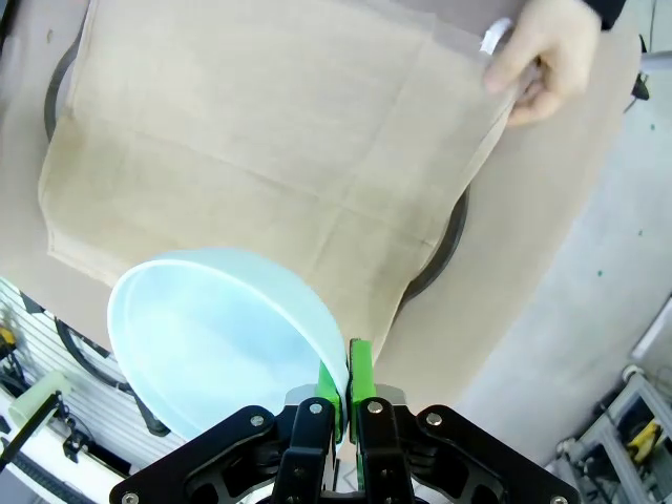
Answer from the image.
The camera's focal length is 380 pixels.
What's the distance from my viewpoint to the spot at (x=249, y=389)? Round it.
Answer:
Roughly 0.17 metres
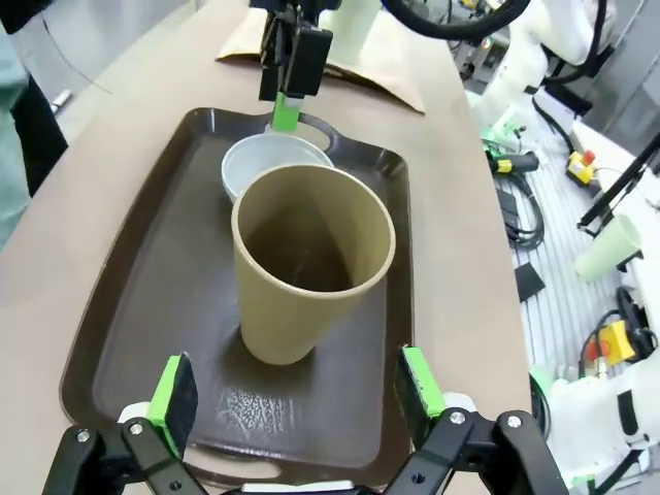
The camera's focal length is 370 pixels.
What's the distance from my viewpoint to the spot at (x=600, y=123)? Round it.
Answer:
Roughly 2.94 metres
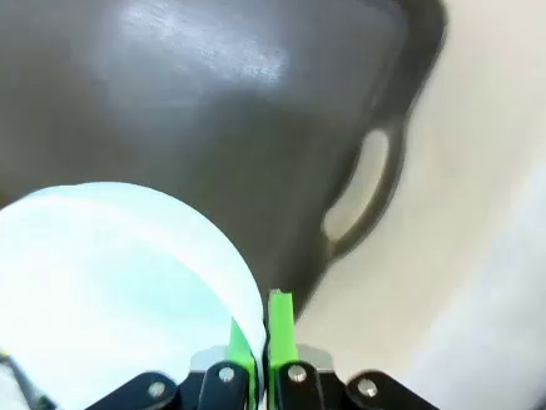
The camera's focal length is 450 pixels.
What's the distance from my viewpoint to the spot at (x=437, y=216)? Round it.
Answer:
Roughly 0.33 metres
